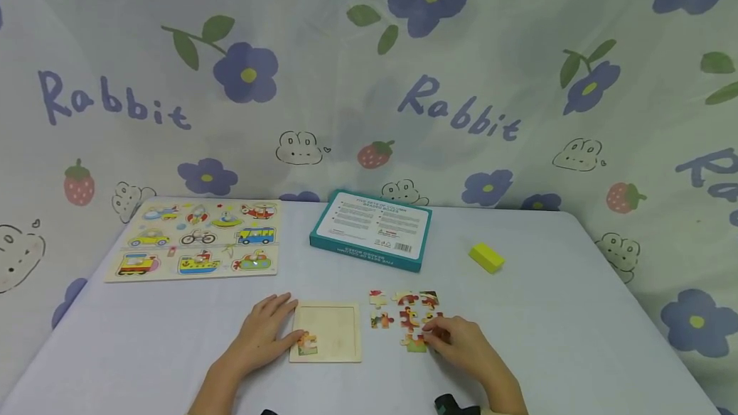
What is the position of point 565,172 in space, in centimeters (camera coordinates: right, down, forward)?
(45.9, -9.0, 80.1)

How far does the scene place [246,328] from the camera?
476mm

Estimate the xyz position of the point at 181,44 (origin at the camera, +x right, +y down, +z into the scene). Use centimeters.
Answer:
(-28.1, -27.2, 48.6)

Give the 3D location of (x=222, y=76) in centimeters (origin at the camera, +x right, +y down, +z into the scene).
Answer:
(-24.1, -23.8, 53.2)

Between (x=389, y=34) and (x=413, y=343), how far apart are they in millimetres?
533

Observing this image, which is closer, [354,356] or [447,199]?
[354,356]

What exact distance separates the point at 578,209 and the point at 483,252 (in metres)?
0.33

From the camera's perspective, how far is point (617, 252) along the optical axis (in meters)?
0.73

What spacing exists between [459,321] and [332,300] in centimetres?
21.1

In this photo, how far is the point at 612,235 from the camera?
730 mm

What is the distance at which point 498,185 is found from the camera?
0.77 meters

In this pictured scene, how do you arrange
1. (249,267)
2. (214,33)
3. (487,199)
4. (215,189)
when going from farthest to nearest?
(487,199) > (215,189) > (249,267) > (214,33)

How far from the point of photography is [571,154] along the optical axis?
76.6 centimetres

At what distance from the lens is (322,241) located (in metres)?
0.64

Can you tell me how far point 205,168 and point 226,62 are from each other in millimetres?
254

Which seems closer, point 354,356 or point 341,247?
point 354,356

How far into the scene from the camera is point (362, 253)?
63.2 centimetres

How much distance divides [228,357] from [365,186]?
45.5 centimetres

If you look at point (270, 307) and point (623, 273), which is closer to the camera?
point (270, 307)

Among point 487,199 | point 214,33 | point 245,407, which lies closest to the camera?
point 245,407

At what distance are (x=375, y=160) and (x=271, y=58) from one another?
0.926 ft

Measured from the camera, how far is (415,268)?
2.053ft

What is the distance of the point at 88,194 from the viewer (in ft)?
1.75
